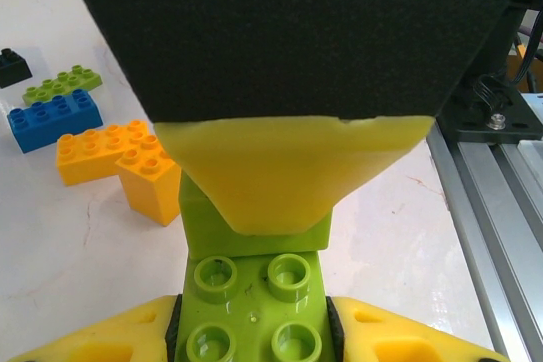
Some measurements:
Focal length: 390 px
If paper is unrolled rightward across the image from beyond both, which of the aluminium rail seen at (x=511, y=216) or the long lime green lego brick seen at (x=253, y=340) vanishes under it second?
the aluminium rail
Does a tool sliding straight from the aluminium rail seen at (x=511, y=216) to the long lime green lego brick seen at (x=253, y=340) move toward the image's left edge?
yes
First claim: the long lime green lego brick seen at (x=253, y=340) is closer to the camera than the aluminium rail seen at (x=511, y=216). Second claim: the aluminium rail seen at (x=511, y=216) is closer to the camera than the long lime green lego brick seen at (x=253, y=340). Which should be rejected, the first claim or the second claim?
the second claim
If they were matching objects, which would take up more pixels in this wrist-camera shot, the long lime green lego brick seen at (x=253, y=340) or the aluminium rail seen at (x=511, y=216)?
the long lime green lego brick
